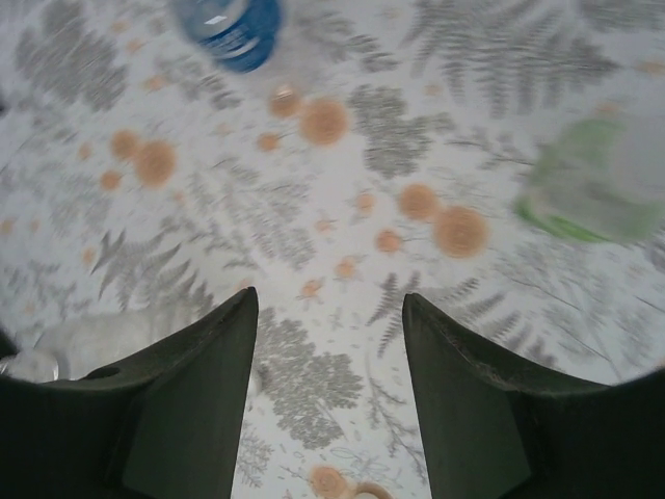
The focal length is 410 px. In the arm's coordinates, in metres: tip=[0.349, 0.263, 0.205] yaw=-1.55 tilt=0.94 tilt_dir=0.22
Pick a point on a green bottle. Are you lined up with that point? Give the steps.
Green bottle: at (594, 189)
Where the gripper would land if lowered straight down: (395, 280)
Error right in the picture ≈ 0.123 m
Error up in the picture ≈ 0.055 m
Picture right, in the arm's axes = (cos(yaw), sin(yaw)) = (cos(-1.55), sin(-1.55)) = (0.021, -1.000)
Picture up, in the arm's axes = (-sin(yaw), cos(yaw)) = (1.000, 0.021)
Move = error right · picture right + error up · picture up = 0.123 · (0.021, -1.000) + 0.055 · (1.000, 0.021) = (0.058, -0.122) m
Target = tip + move = (0.349, 0.263) + (0.058, -0.122) = (0.407, 0.141) m
Distance to move = √(0.058² + (-0.122)²) = 0.135 m
Lined up (within 0.02 m)? 0.135 ≥ 0.02, so no
